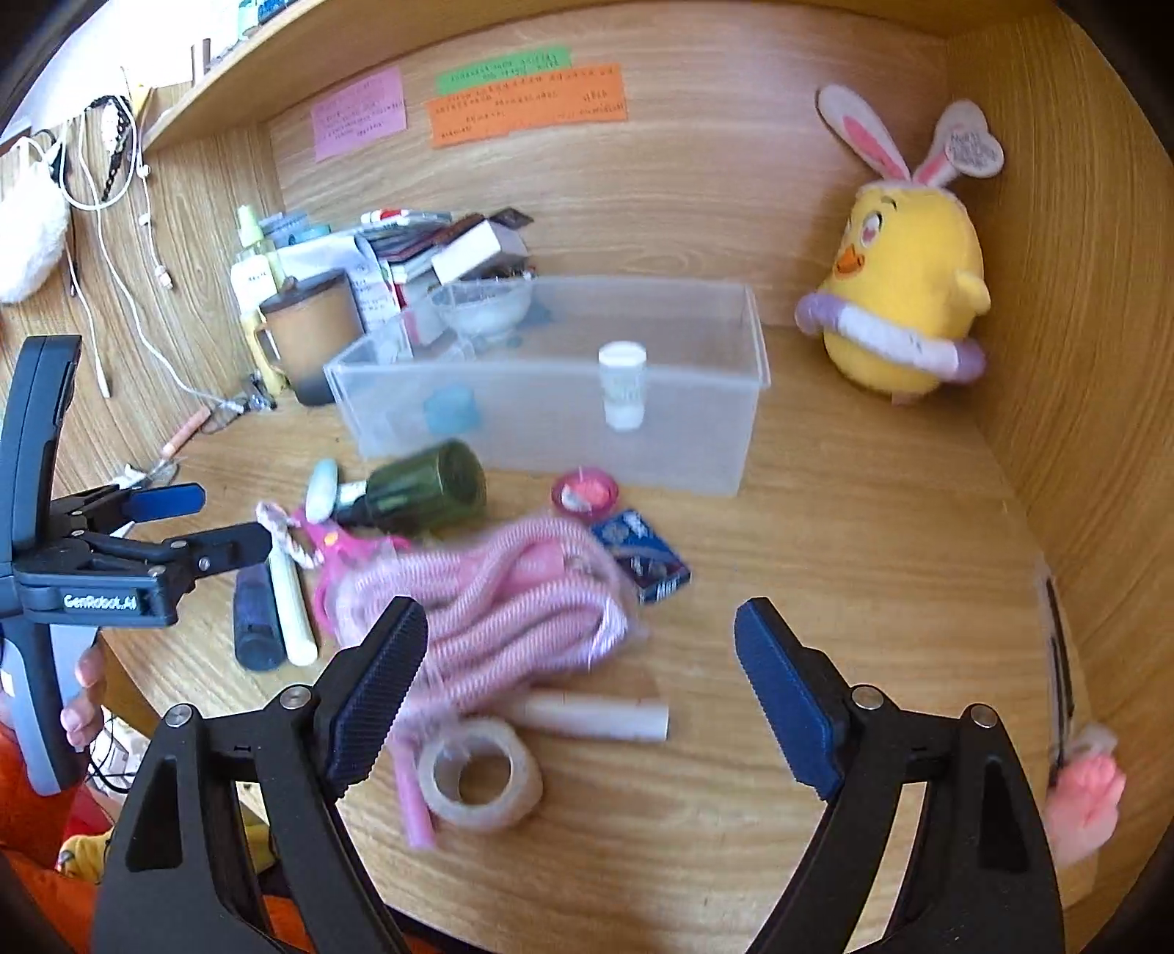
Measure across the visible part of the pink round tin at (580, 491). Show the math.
Real span ≈ 3.5 cm
Edge pixels: (556, 482), (616, 506)
Span in the image = sqrt((616 - 556)^2 + (506 - 482)^2) = 65 px
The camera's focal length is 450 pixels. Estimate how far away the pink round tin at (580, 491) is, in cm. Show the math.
Depth = focal length * real span / span in the image = 450 * 3.5 / 65 = 24.2 cm
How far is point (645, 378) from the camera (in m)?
0.202
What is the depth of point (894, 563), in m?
0.189
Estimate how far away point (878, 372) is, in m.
0.265
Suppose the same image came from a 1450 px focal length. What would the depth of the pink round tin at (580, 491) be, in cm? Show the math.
Depth = focal length * real span / span in the image = 1450 * 3.5 / 65 = 78.1 cm
